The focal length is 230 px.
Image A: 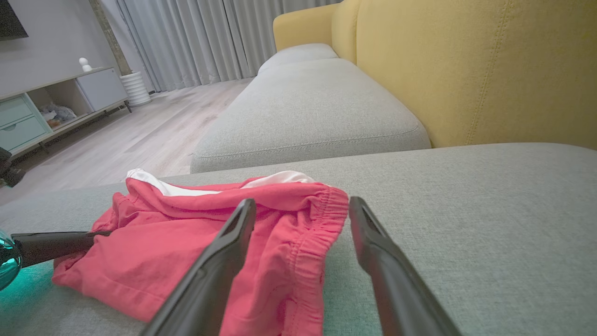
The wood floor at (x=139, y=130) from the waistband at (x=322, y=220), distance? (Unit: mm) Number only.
2347
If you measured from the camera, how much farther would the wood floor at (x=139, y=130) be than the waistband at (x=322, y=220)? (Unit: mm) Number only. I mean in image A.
1821
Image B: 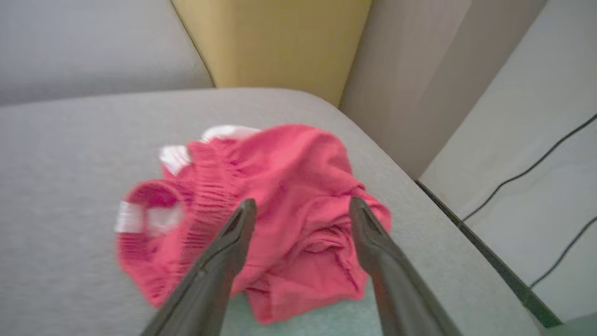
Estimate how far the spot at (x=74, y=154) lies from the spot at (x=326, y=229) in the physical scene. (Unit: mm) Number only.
256
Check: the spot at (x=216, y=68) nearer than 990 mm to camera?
yes
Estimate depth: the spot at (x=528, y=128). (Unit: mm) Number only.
483
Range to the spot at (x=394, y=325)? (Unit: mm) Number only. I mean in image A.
61
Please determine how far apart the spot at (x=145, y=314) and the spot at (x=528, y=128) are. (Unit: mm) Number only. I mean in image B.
720
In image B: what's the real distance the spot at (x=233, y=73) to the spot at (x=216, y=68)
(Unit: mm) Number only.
69
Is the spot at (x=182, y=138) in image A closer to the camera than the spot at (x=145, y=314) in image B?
no
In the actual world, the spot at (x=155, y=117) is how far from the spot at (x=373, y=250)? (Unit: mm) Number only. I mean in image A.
2691
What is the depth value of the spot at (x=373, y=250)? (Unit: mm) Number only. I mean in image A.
79
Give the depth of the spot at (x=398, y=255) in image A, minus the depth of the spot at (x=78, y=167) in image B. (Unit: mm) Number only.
-134
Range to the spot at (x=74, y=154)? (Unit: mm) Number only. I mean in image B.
220
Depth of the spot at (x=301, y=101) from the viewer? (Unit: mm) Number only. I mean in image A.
624
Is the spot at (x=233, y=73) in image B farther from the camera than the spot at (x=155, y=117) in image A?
no
